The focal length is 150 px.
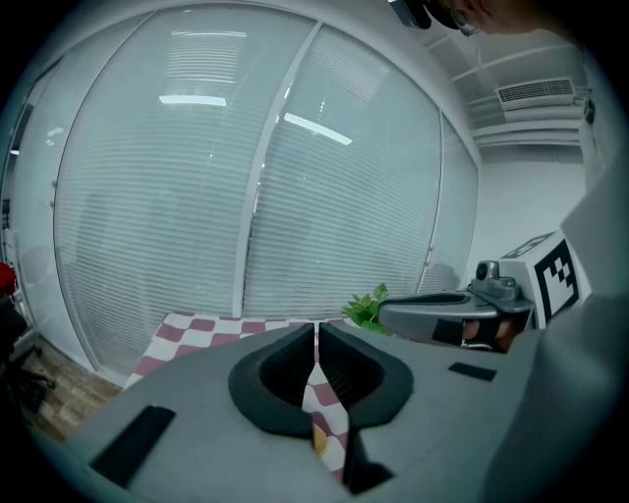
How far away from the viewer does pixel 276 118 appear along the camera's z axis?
41.5 centimetres

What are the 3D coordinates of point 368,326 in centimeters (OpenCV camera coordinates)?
(15.2, 22.1, 38.8)

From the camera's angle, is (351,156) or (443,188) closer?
(351,156)

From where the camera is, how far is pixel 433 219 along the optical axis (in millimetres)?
852

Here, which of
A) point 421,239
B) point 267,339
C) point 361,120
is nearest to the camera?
point 267,339

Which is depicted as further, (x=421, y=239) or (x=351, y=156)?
(x=421, y=239)

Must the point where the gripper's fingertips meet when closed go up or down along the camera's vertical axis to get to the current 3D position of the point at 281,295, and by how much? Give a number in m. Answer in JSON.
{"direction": "down", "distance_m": 0.128}

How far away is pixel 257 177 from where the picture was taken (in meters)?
0.437

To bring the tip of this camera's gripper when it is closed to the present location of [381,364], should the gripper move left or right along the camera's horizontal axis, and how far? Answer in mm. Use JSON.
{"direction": "right", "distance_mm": 19}

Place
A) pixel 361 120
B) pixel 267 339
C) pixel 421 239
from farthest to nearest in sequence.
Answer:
pixel 421 239, pixel 361 120, pixel 267 339

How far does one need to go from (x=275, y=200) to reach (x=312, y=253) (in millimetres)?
246

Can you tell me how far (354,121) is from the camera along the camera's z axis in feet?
1.755

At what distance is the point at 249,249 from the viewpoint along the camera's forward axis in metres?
0.500

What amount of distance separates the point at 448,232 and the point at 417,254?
0.454 meters

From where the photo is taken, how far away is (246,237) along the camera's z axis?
46.1 centimetres

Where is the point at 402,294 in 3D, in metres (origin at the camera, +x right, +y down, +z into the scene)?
(0.563, 0.284, 0.860)

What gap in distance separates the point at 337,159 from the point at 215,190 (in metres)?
0.474

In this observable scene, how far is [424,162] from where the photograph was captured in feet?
2.403

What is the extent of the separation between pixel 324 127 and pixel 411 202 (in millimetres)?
608

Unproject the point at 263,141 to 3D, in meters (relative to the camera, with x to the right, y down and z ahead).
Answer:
(-0.173, -0.365, 0.417)

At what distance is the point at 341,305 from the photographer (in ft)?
2.269

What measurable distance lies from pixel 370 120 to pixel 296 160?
1.493ft

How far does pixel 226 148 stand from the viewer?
39.9 centimetres

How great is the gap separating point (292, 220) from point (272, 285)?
261 millimetres

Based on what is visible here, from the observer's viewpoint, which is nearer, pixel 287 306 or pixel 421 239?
pixel 287 306

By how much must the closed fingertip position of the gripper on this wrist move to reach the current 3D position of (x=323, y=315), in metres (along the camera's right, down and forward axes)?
(0.030, 0.248, 0.538)

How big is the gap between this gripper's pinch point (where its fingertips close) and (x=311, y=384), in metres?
0.341
